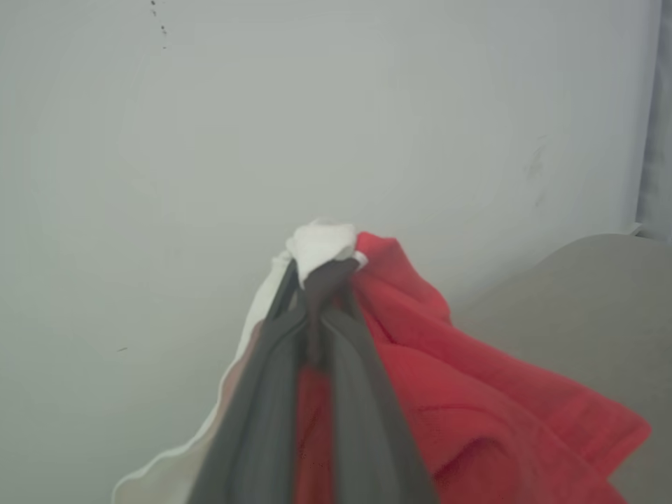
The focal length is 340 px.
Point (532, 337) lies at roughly 0.489 m from the camera.
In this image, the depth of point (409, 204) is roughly 0.549 m.
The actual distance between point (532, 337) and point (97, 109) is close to 0.617 m.
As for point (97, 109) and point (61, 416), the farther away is point (61, 416).
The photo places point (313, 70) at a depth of 0.429 m.
